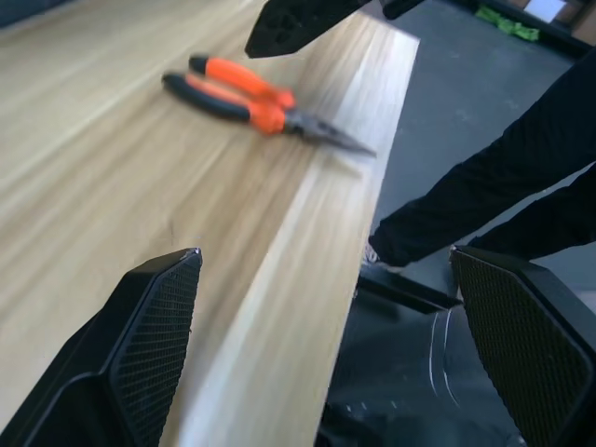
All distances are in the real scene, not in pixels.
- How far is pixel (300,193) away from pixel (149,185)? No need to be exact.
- 9 centimeters
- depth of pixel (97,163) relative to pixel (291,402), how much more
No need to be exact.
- 4 centimeters
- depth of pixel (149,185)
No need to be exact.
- 20 centimeters
